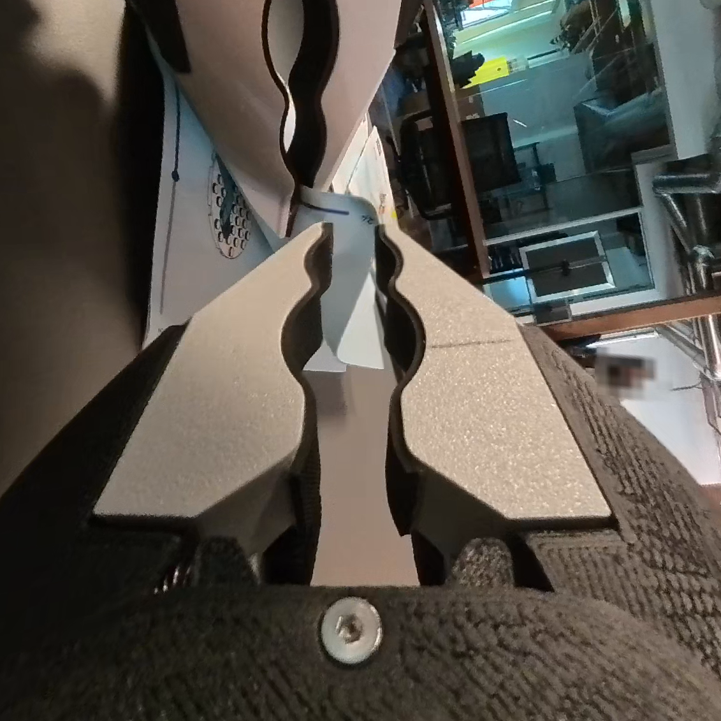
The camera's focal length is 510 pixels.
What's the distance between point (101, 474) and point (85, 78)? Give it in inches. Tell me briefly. The Euclidean distance from point (101, 474) to point (85, 78) measures 4.8 inches.
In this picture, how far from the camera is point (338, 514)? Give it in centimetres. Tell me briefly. From the lens, point (338, 514) is about 26.7 centimetres away.
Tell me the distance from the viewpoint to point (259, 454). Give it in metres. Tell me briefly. Point (259, 454) sits 0.075 metres from the camera.
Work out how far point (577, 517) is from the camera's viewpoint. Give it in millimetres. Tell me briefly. Point (577, 517) has a depth from the camera of 69 millimetres.
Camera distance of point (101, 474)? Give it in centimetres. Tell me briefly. Point (101, 474) lies at roughly 7.3 centimetres from the camera.
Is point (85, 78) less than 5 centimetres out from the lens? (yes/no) no
